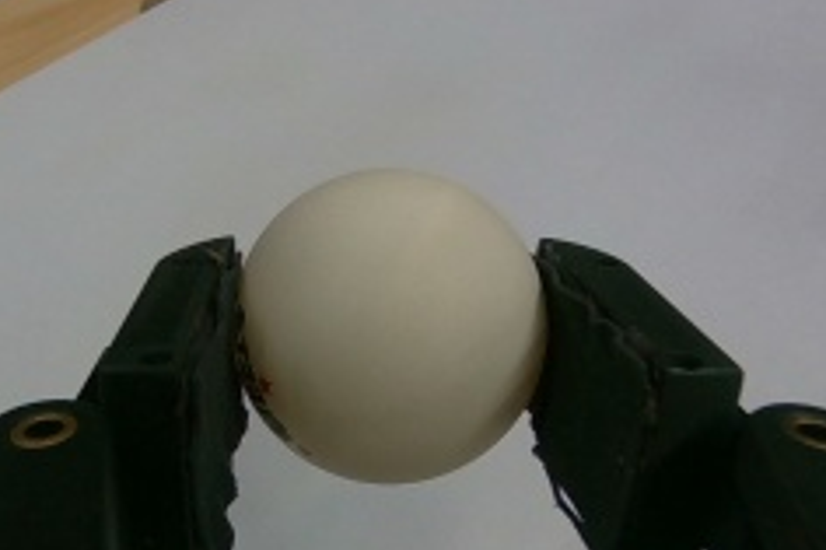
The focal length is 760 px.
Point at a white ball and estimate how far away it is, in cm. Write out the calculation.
Location: (393, 306)
Edges: (393, 173), (393, 481)
Apparent size = 481 - 173 = 308 px
Actual size ≈ 3.8 cm
Distance = focal length × actual size / apparent size = 760 × 3.8 / 308 = 9.4 cm
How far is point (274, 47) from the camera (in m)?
0.36
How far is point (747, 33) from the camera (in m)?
0.38
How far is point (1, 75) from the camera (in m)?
0.38
